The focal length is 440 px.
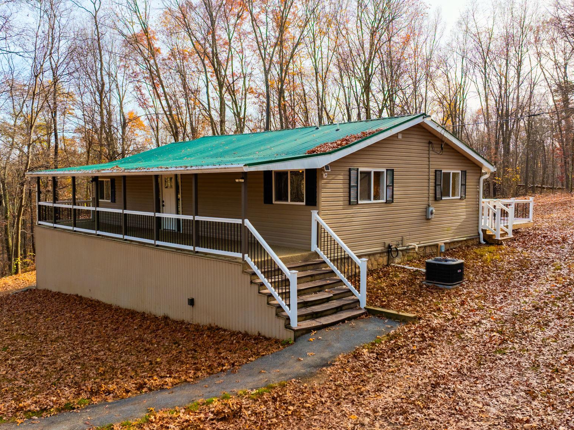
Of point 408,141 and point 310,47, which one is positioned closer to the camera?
point 408,141

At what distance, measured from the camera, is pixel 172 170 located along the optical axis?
35.9 feet

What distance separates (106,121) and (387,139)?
924 inches

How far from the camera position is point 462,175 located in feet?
50.4

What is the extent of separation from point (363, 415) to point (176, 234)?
29.2 ft

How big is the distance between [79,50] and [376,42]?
1902cm

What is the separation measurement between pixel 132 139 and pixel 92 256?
2051 cm

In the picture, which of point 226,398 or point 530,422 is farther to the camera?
point 226,398

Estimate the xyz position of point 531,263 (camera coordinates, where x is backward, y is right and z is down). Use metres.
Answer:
(-12.78, 6.87, 1.36)

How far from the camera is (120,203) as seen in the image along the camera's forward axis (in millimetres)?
19018

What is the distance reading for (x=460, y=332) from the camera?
26.8ft

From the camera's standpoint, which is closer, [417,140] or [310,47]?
[417,140]

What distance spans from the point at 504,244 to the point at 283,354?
11.3 metres

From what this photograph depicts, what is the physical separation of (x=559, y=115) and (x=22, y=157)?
37.0 meters

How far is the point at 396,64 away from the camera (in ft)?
101

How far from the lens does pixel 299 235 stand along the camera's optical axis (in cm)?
1124

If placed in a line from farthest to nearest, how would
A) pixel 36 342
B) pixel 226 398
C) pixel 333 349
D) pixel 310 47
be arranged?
pixel 310 47 → pixel 36 342 → pixel 333 349 → pixel 226 398

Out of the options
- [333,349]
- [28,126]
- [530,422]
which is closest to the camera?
[530,422]

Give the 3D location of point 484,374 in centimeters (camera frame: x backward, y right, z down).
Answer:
(-653, 285, 231)

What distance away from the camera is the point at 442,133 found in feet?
45.7

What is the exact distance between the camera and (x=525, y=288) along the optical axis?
10575 millimetres

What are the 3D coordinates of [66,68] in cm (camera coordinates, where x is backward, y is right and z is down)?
(-2509, -1281, -851)

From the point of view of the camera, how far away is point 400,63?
30.9 m
